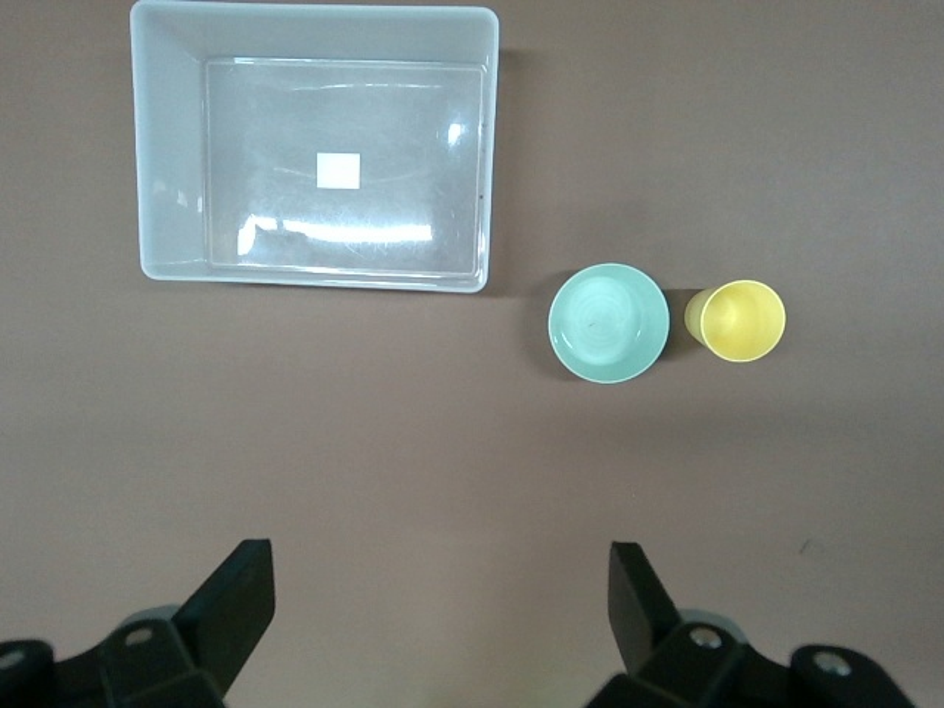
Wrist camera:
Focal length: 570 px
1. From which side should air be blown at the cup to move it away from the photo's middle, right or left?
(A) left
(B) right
A
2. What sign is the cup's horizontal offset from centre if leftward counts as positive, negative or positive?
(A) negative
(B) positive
A
